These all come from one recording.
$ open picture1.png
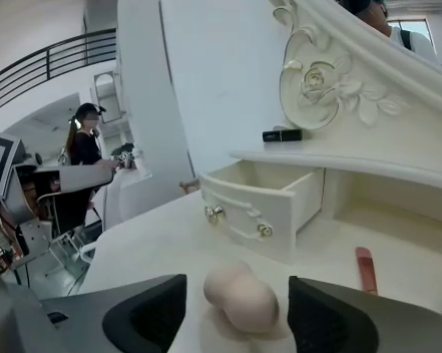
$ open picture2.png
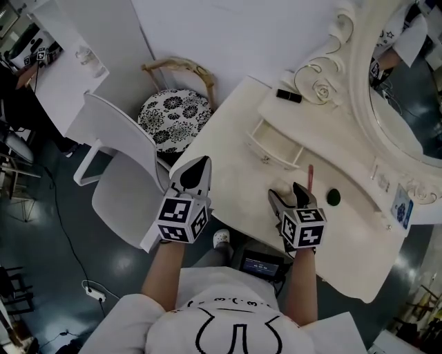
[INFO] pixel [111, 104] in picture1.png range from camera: 1.421 m
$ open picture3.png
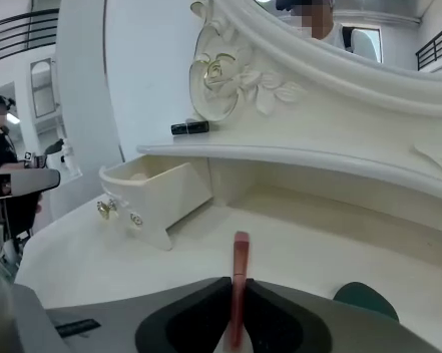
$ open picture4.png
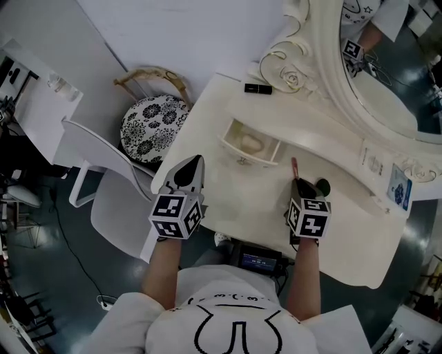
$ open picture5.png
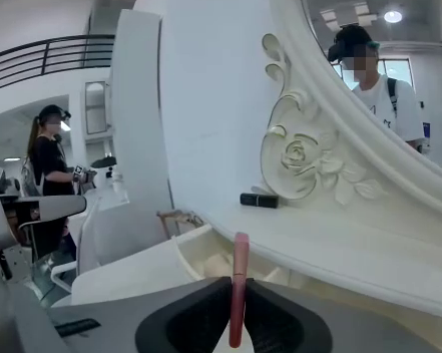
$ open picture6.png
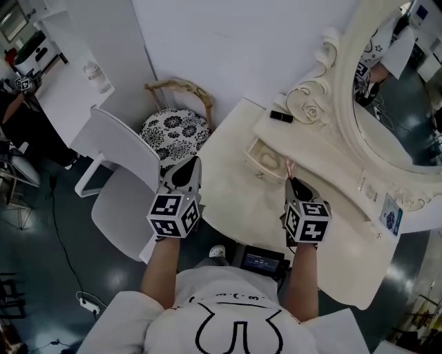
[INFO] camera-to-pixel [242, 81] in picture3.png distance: 0.221 m
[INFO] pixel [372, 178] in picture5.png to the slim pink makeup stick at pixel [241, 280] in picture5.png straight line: 0.208 m
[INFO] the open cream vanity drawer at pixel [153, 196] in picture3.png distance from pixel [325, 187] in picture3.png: 0.218 m
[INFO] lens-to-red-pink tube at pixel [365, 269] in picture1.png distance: 0.080 m
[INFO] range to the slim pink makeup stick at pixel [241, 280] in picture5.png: 0.087 m
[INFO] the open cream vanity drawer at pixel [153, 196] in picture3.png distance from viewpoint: 0.131 m
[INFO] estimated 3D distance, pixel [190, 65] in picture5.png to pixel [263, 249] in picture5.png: 0.642 m
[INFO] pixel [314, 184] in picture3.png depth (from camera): 0.198 m
